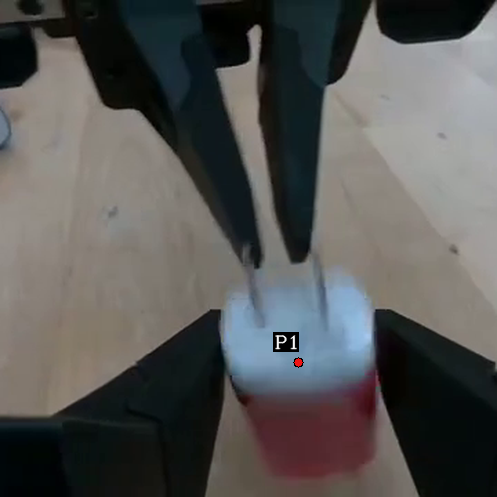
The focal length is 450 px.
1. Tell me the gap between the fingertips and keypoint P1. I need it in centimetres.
2.6 cm
